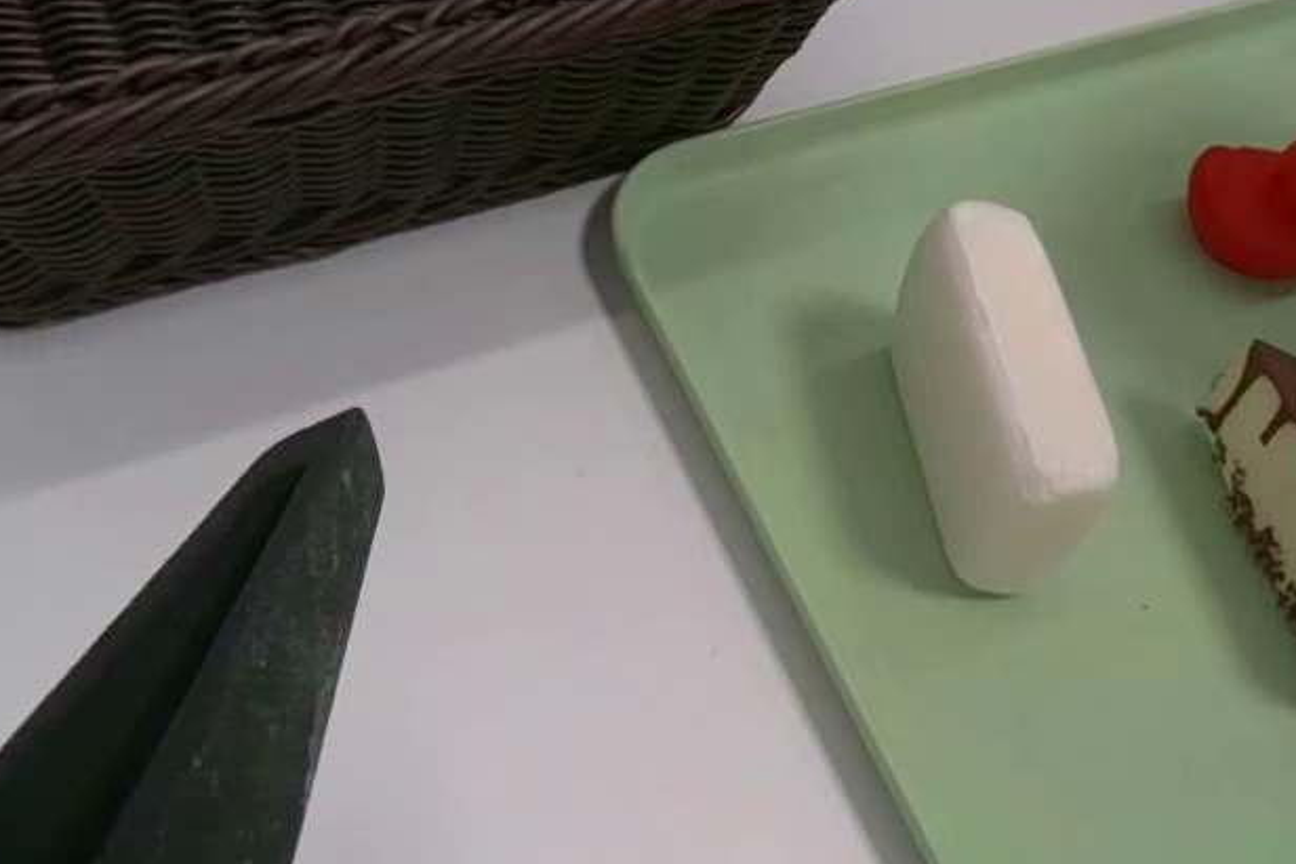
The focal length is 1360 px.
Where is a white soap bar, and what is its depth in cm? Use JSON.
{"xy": [994, 371], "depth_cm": 31.5}
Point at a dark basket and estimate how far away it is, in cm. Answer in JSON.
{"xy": [114, 17], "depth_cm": 40.3}
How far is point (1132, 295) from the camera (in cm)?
40.9
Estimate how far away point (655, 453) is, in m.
0.364
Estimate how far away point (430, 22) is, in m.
0.298
